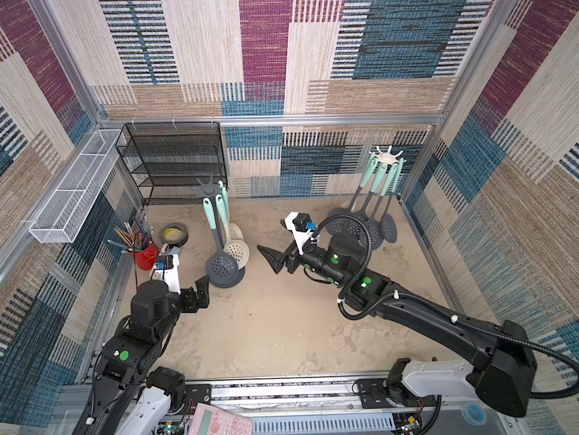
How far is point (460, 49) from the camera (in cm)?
80.9
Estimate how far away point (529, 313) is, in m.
0.684
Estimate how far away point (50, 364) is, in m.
0.738
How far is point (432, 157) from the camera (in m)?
1.055
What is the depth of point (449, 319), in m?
0.465
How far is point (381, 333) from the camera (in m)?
0.860
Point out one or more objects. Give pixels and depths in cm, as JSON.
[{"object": "grey skimmer", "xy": [388, 227], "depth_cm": 95.5}, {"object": "black tape roll", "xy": [173, 233], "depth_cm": 110.0}, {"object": "black wire mesh shelf", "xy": [167, 160], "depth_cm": 110.2}, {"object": "grey utensil rack stand", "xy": [209, 189], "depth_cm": 69.3}, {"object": "white wire mesh basket", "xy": [62, 217], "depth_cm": 72.0}]
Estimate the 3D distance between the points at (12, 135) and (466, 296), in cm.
134.1
